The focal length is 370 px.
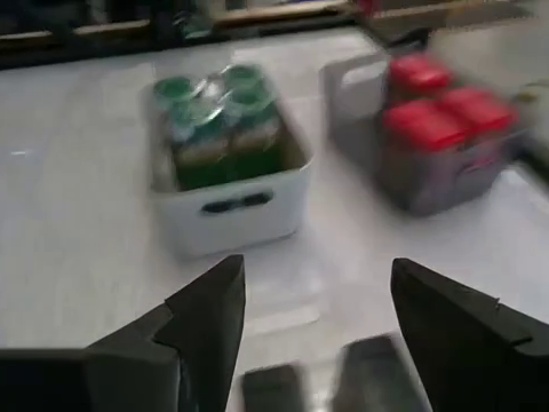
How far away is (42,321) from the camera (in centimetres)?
29.5

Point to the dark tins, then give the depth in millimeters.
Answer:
[376,378], 184 millimeters

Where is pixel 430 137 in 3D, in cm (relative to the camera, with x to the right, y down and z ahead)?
(13.4, -5.8, 31.5)

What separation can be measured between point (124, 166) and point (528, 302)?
1.402 feet

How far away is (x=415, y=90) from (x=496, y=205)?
0.480 feet

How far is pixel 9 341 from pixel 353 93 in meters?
0.425

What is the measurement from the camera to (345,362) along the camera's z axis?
0.195 m

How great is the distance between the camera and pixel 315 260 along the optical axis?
33.3 centimetres

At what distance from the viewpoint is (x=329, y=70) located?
1.446 ft

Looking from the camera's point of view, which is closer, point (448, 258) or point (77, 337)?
point (77, 337)

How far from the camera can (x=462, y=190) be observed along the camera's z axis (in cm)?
35.8

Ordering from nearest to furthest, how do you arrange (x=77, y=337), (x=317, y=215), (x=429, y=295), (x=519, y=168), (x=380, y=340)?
(x=429, y=295)
(x=380, y=340)
(x=77, y=337)
(x=317, y=215)
(x=519, y=168)

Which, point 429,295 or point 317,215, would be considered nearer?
point 429,295

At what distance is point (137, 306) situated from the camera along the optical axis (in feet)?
0.994

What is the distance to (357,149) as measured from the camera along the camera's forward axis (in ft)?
1.351

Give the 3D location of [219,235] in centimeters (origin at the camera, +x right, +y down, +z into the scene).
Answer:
(-4.8, 2.5, 32.4)

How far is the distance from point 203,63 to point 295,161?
388 mm

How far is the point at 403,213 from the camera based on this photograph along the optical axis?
0.370 m
